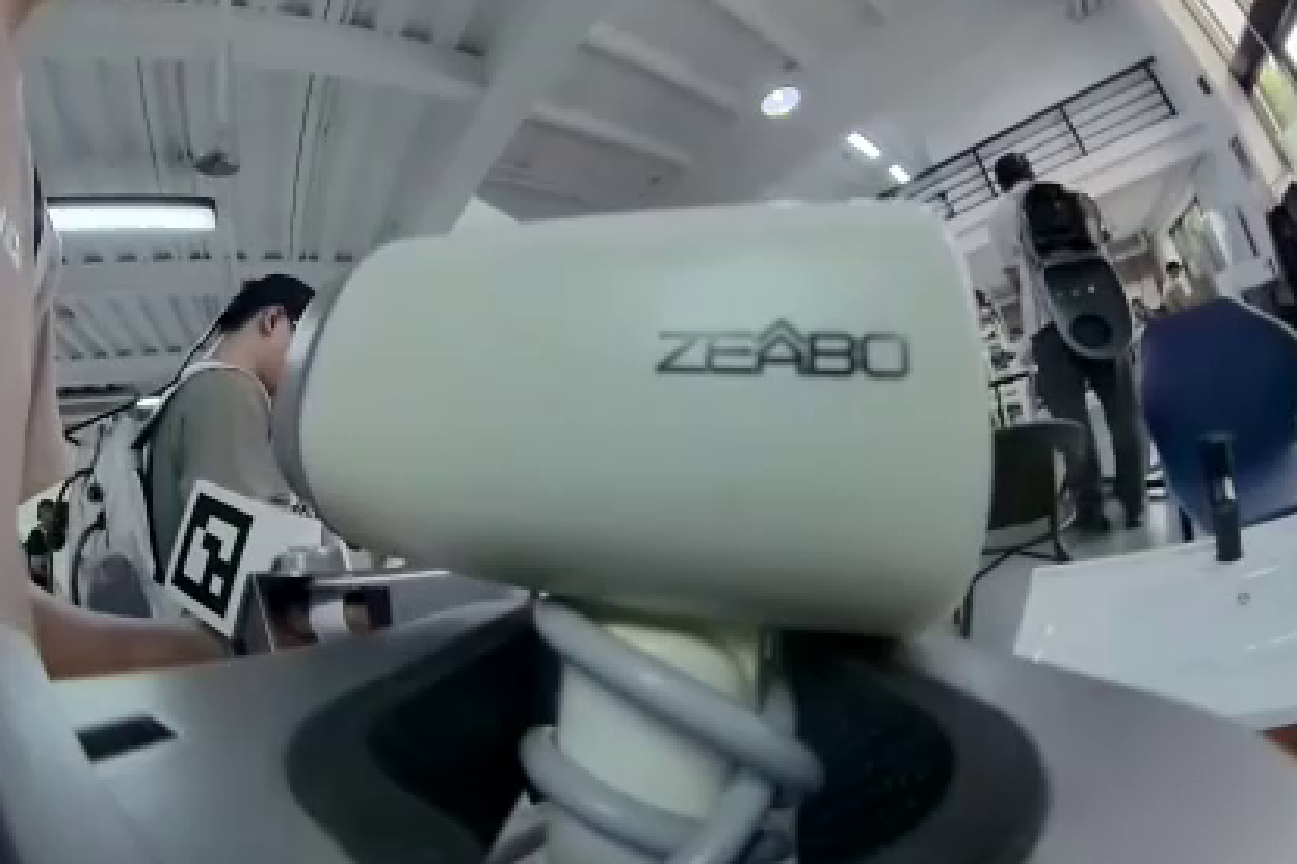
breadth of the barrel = 6.8 cm
